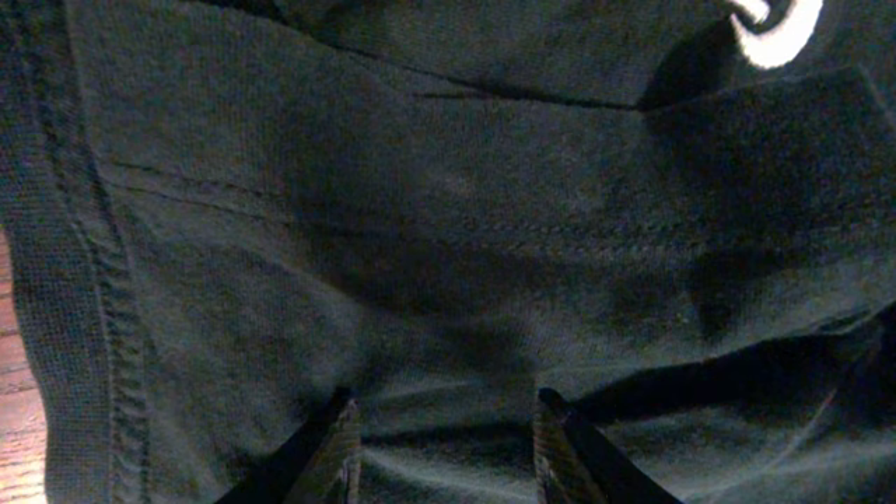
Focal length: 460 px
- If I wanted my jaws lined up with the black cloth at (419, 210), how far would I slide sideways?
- 5 millimetres to the left.
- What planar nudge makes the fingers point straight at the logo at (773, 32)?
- 58 millimetres to the right, 72 millimetres up.
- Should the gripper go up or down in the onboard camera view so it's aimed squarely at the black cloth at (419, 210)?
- Up.
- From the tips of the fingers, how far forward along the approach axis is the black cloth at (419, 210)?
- 13 millimetres.
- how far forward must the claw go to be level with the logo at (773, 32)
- 19 millimetres.
